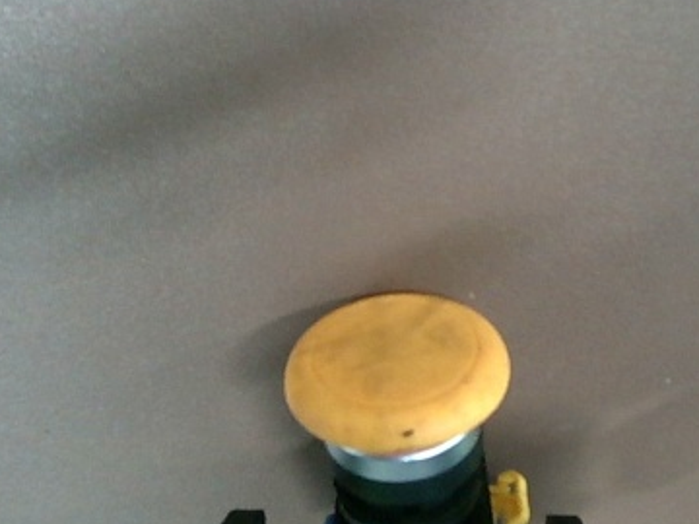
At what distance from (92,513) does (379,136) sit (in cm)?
11.1

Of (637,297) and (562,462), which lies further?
(562,462)

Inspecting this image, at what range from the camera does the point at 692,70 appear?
0.120m

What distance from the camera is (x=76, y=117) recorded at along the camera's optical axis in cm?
13.2

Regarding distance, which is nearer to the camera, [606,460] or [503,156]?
[503,156]

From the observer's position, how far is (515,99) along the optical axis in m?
0.125

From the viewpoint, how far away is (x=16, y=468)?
6.72 inches

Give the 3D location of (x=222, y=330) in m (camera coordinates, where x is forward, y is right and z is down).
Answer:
(0.150, -0.024, 0.013)

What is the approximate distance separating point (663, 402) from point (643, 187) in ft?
0.168

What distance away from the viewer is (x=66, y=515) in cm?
17.7

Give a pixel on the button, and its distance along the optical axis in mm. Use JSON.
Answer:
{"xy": [400, 373], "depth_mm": 123}

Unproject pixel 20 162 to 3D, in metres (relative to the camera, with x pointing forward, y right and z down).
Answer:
(0.136, -0.055, -0.017)

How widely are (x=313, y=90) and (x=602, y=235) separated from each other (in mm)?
58

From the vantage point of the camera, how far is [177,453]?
166 mm

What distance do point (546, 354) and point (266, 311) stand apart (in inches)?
2.21

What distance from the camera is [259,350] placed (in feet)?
0.499

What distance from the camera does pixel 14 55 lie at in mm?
127
